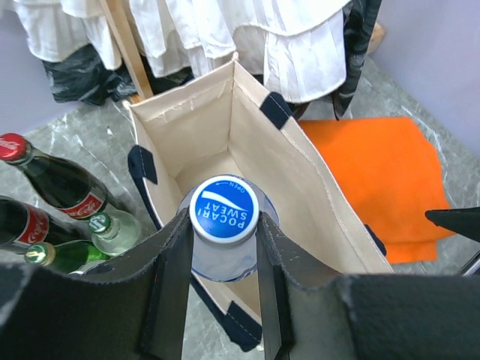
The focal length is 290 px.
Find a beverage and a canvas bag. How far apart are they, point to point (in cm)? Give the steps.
Beverage: at (64, 184), depth ≈ 33.8 cm
Canvas bag: at (219, 124), depth ≈ 45.8 cm
Offset across the image ≈ 19.5 cm
Depth offset = 45.8 - 33.8 = 12.0 cm
Total distance = sqrt(offset across the image^2 + depth offset^2) = sqrt(19.5^2 + 12.0^2) = 22.9 cm
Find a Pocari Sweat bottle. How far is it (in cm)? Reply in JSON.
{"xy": [226, 204], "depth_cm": 12.4}
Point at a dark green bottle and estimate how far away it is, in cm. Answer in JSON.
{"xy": [65, 258], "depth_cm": 36.1}
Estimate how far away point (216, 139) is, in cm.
50.4
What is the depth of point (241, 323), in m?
0.255
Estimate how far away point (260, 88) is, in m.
0.339
